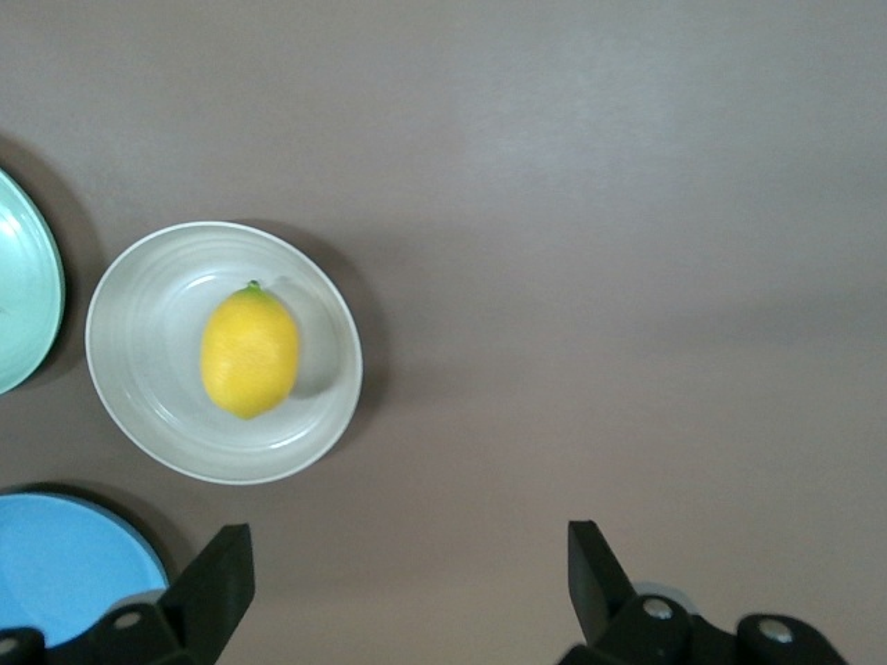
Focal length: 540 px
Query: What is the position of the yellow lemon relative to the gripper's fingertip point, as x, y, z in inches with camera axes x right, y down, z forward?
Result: (-4.5, -1.9, 7.0)
